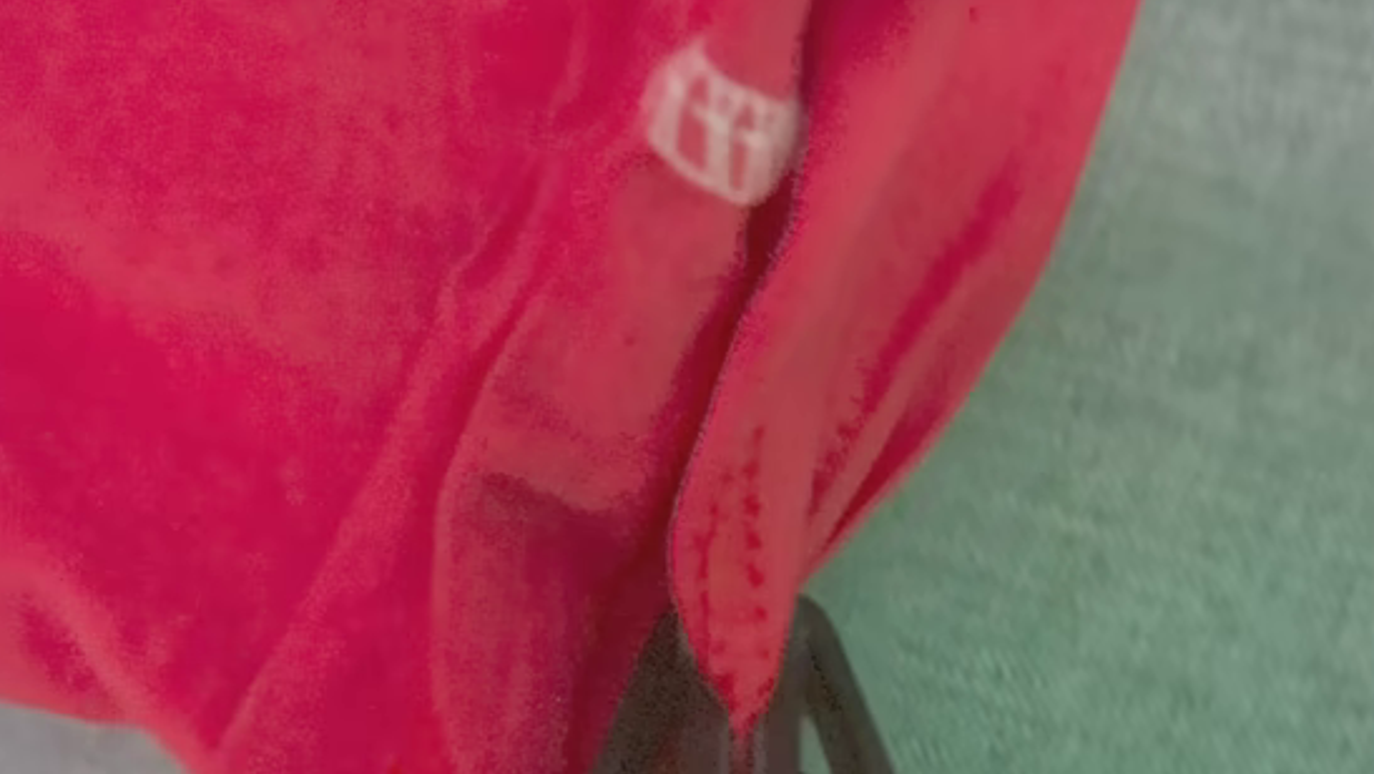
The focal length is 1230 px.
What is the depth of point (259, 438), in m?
0.10
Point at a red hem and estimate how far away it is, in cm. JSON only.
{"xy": [739, 611], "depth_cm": 8.5}
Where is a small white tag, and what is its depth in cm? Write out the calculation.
Pixel: (717, 126)
Edges: (648, 83), (784, 169)
Size in the image = sqrt((784 - 648)**2 + (169 - 83)**2) = 161 px
Physical size ~ 1.1 cm
Depth = focal length * physical size / size in the image = 1230 * 1.1 / 161 = 8.4 cm
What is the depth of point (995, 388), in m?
0.10
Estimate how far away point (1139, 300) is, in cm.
9.7
